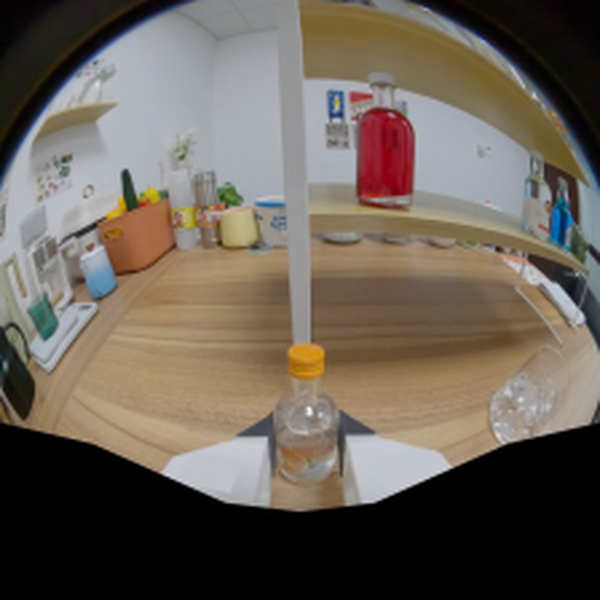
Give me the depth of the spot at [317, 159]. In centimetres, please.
160.5 cm
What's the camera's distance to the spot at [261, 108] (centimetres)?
135.3 cm
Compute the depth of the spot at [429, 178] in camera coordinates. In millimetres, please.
1599 mm
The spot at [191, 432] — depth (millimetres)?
165 mm
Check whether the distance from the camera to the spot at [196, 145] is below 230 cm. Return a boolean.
True
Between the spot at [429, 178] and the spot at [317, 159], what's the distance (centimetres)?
99.8 cm
